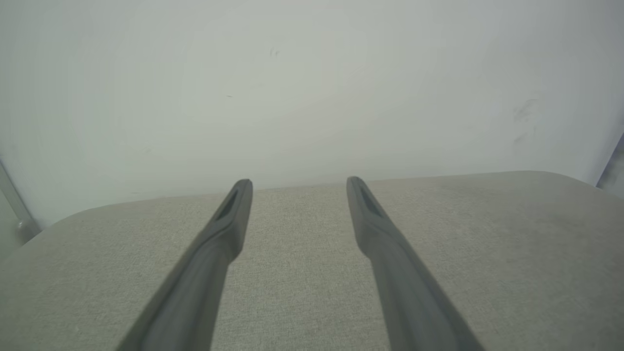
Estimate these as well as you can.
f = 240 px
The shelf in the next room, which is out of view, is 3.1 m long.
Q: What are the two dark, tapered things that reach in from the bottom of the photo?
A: Gripper fingers
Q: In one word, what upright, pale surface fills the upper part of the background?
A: Wall
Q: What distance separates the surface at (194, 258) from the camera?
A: 7 centimetres
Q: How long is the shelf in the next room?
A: The shelf in the next room is 3.1 m long.
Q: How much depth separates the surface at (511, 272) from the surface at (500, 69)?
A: 37 centimetres
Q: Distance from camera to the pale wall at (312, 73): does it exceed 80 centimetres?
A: no
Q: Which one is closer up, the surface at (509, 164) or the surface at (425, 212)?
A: the surface at (425, 212)
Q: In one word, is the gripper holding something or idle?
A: Idle
